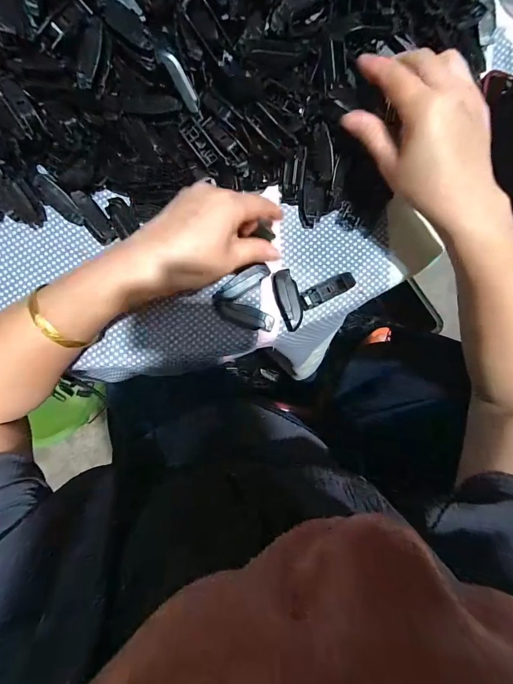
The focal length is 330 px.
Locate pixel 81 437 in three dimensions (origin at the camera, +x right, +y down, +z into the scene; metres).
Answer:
(-0.577, 0.307, 1.105)

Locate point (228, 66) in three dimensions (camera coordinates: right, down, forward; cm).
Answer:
(-2.2, -21.4, 23.9)

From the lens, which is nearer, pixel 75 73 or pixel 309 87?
pixel 75 73

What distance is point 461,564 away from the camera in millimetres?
254

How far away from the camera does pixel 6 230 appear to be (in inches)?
11.52

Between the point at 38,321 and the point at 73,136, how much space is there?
15.0cm

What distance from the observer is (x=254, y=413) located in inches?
18.77

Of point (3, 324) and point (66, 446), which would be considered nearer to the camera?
point (3, 324)

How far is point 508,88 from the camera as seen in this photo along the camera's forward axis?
342 millimetres

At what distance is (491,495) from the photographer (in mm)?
253

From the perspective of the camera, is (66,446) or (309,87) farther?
(66,446)

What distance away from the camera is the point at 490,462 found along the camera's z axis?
0.982 feet

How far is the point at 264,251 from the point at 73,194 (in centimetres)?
17.6

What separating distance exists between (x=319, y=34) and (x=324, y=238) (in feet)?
0.53

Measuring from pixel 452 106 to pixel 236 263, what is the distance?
0.556 feet

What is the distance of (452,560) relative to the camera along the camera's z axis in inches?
10.21

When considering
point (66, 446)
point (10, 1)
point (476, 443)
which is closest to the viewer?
point (10, 1)

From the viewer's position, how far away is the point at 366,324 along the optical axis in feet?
3.16

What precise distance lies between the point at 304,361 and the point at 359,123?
29.6 cm

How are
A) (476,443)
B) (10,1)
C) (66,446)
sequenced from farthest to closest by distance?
(66,446) > (476,443) > (10,1)

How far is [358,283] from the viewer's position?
31.7 cm

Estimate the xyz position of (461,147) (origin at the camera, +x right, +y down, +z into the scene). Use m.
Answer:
(0.133, -0.128, 0.211)

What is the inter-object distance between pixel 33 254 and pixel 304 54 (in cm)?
29.2
